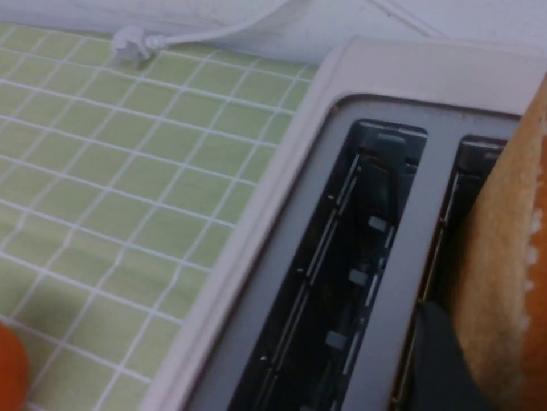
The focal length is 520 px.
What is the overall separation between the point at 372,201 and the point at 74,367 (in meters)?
0.25

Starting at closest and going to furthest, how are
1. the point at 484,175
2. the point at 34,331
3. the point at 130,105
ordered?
the point at 484,175, the point at 34,331, the point at 130,105

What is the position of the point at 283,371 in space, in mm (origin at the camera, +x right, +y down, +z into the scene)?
(4, 59, 182)

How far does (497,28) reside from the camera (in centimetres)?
37.7

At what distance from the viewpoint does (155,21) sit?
1.715 feet

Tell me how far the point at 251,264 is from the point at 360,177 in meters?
0.07

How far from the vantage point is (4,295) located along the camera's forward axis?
413 mm

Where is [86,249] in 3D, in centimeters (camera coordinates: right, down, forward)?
(-14.6, 3.5, 42.2)

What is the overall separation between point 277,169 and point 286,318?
62 mm

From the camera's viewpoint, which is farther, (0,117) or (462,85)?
(0,117)

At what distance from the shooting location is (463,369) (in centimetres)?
8.5

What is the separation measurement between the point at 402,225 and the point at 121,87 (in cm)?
42.2

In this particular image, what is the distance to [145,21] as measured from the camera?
52.8cm

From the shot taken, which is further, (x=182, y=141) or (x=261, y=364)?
(x=182, y=141)

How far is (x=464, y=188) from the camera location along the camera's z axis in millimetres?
203

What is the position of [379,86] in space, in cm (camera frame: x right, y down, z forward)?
(4.8, -5.4, 23.2)

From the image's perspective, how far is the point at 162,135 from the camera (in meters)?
0.48

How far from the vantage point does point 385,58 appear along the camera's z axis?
24.4cm

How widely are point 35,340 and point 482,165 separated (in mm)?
328

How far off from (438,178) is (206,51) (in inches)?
15.61

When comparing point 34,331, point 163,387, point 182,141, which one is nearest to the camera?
point 163,387

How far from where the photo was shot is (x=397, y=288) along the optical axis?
174mm

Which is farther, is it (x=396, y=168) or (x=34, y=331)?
(x=34, y=331)
